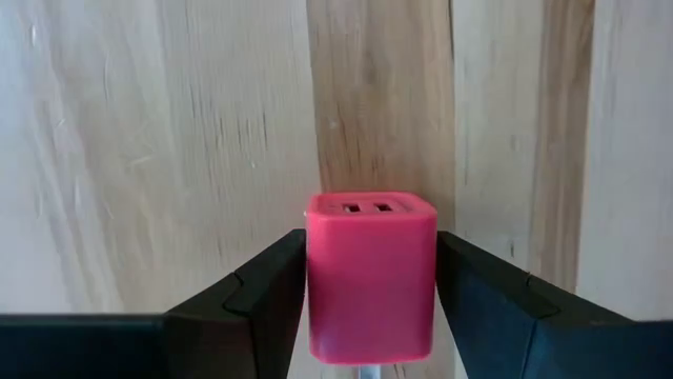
Measured from the camera, the spot at (263, 266) is 3.1 inches away.
Taking depth into account, the spot at (18, 219) and the spot at (537, 291) are 5.8 inches apart.
The vector from the spot at (567, 159) to the spot at (263, 266) has a length of 4.0 inches.
As the crow flies, the spot at (352, 65) to the spot at (322, 64) is 0.4 inches.
The spot at (18, 219) has a depth from the camera of 4.2 inches.
